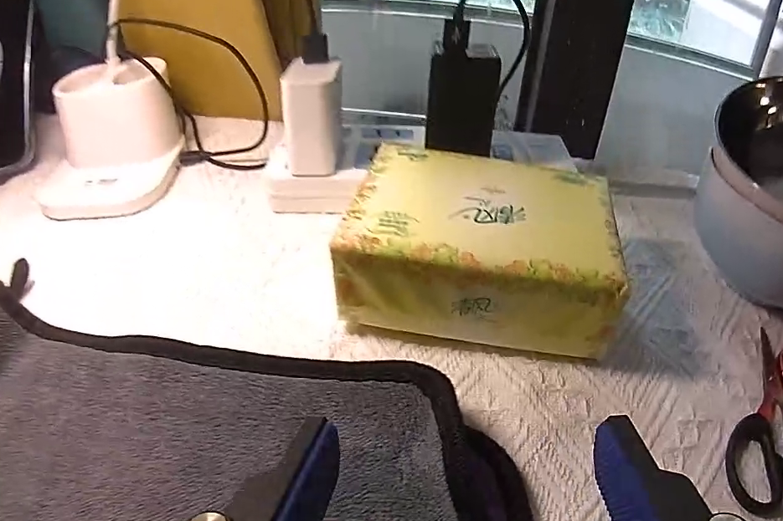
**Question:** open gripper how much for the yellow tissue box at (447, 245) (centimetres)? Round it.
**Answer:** 12 cm.

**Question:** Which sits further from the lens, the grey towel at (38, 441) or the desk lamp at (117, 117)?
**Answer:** The desk lamp.

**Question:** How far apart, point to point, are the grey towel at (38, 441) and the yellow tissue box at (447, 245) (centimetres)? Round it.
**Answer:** 19 cm.

